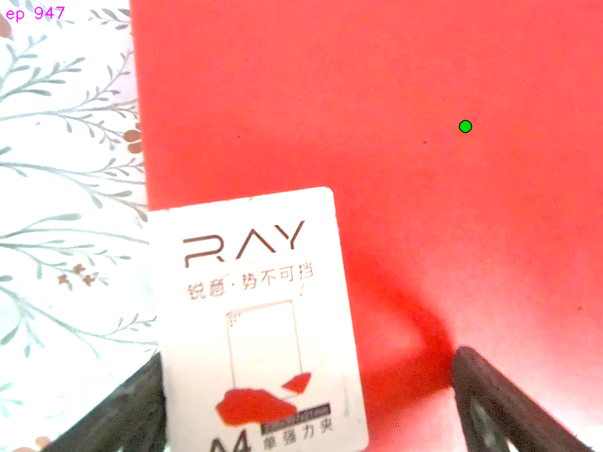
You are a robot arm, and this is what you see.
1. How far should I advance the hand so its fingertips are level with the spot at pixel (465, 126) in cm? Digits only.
3.8
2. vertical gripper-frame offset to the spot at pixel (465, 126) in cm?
up: 6.5
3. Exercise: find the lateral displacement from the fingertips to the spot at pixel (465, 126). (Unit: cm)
right: 5.2
